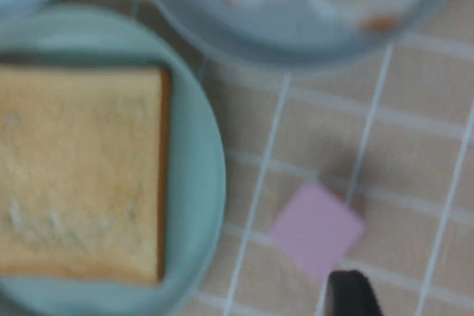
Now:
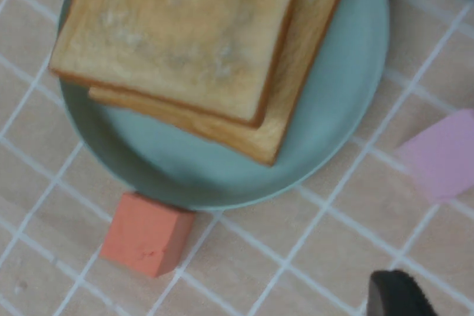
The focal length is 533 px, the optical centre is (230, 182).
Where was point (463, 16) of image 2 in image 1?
[288, 83]
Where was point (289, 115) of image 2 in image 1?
[156, 233]
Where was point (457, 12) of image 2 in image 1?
[282, 81]
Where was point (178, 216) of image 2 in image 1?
out of view
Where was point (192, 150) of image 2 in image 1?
[84, 290]
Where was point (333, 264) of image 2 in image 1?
out of view
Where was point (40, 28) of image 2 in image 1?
out of view
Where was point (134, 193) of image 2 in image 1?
out of view
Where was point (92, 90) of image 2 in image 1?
out of view
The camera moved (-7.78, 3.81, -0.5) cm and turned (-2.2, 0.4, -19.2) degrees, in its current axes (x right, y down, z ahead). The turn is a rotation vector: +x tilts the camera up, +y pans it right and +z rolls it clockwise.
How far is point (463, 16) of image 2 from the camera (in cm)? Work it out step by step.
Same point in image 1: (288, 83)
Lens distortion: small
Corrected for the turn = (288, 83) rotated by (2.2, -0.4, 19.2) degrees = (318, 86)
Disparity in x = 318 - 463 = -145 px
Pixels from centre = 318 - 230 = 88 px
Depth = (focal length * move right - pixels from centre * move ahead) / disparity = (533 * (-7.78) - 88 * (-0.5)) / (-145) = (-4146.74 - (-44)) / (-145) = -4102.74 / (-145) = 28.3 cm
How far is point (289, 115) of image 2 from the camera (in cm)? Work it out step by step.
Same point in image 1: (156, 233)
Lens distortion: small
Corrected for the turn = (156, 233) rotated by (2.2, -0.4, 19.2) degrees = (143, 185)
Disparity in x = 143 - 289 = -146 px
Pixels from centre = 143 - 230 = -87 px
Depth = (focal length * move right - pixels from centre * move ahead) / disparity = (533 * (-7.78) - (-87) * (-0.5)) / (-146) = (-4146.74 - 43.5) / (-146) = -4190.24 / (-146) = 28.7 cm
